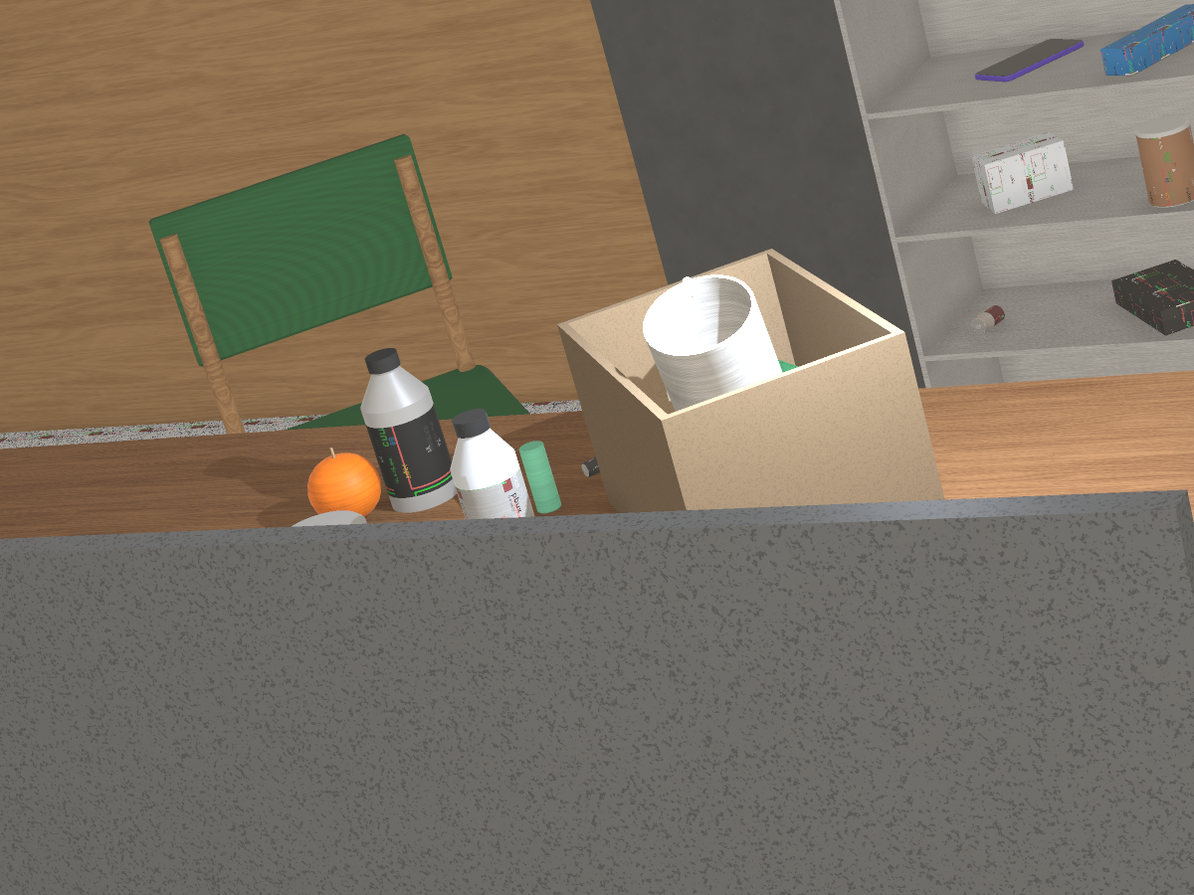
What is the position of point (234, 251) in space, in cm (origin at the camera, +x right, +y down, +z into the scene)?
(-55.7, -30.2, 390.8)

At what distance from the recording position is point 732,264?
219.1 cm

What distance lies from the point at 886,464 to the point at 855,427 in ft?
0.137

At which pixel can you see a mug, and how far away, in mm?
(704, 326), 2035 mm

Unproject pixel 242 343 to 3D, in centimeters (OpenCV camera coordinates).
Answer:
(-55.1, -16.2, 395.3)

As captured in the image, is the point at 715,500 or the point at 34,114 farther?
the point at 34,114

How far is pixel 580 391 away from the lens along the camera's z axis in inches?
85.47

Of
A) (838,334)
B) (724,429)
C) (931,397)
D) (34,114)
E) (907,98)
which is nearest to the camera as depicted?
(724,429)

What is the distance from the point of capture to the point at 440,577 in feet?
4.413

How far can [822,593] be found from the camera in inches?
48.74

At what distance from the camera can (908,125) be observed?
3.764m

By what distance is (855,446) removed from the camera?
1.941 metres

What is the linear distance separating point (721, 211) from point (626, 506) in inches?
96.80

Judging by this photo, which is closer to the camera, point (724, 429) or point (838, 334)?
point (724, 429)

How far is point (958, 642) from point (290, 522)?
1.262 m

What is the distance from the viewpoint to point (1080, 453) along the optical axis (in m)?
2.055

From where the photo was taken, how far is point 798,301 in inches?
84.65

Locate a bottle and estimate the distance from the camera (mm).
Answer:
(406, 436), 2301 mm

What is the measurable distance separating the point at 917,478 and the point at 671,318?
0.233m
